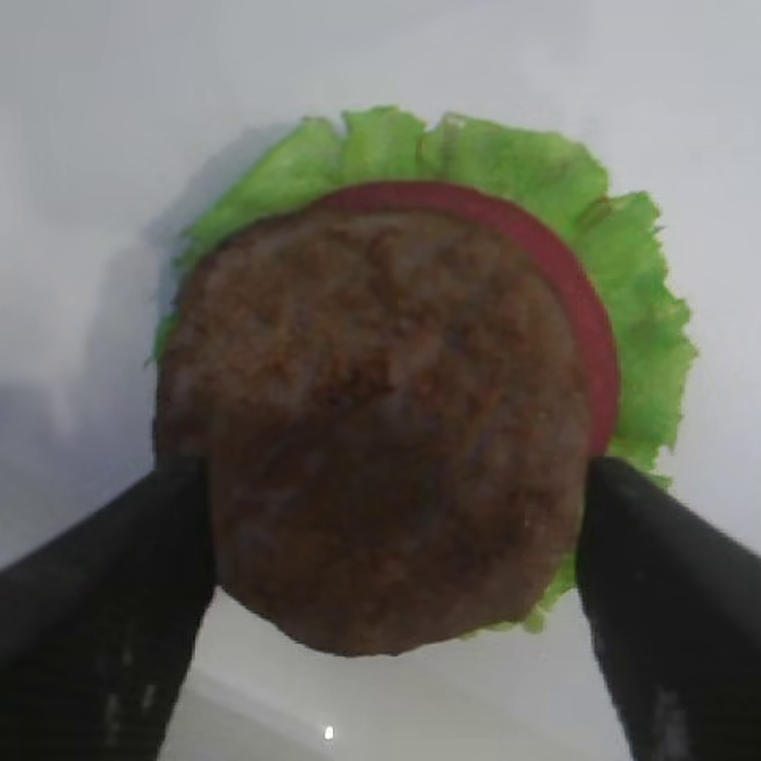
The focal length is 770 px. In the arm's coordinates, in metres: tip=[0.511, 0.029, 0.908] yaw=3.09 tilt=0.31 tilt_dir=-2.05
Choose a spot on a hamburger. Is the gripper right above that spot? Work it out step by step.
Hamburger: pixel (400, 411)
Spot straight below the gripper: (379, 470)
Offset right in the image ≈ 0.004 m
Offset up in the image ≈ 0.012 m
Image right, in the arm's axes = (cos(yaw), sin(yaw)) = (cos(3.09), sin(3.09)) = (-0.999, 0.052)
Image up, in the arm's axes = (-sin(yaw), cos(yaw)) = (-0.052, -0.999)
Move = offset right × image right + offset up × image up = 0.004 × (-0.999, 0.052) + 0.012 × (-0.052, -0.999) = (-0.005, -0.012) m
Goal = tip + move = (0.511, 0.029) + (-0.005, -0.012) = (0.506, 0.017) m
Length of the move = √((-0.005)² + (-0.012)²) = 0.013 m
Lined up (within 0.02 m)? 0.013 < 0.02, so yes
